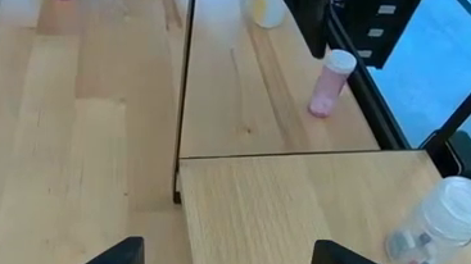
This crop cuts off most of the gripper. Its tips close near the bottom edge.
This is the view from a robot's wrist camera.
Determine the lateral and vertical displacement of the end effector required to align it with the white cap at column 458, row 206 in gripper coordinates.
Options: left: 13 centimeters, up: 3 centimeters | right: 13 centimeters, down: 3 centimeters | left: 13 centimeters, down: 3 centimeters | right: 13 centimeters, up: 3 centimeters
right: 13 centimeters, down: 3 centimeters
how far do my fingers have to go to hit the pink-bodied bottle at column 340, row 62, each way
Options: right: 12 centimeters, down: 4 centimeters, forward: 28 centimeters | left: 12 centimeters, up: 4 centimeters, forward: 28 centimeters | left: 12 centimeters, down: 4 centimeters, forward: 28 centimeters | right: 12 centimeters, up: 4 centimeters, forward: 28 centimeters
right: 12 centimeters, up: 4 centimeters, forward: 28 centimeters
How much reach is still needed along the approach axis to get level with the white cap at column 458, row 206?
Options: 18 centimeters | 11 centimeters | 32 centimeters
11 centimeters
